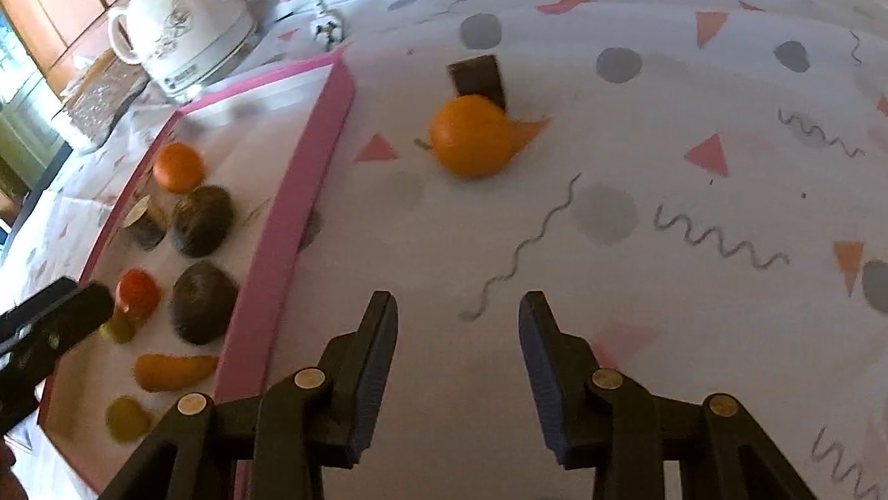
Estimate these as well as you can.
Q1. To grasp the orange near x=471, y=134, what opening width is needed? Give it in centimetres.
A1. ~4.1 cm.

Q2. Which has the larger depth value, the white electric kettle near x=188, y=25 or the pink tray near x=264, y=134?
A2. The white electric kettle.

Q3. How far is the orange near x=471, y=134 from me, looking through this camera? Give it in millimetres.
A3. ~184 mm.

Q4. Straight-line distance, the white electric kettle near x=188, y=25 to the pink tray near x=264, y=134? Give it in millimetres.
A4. ~212 mm.

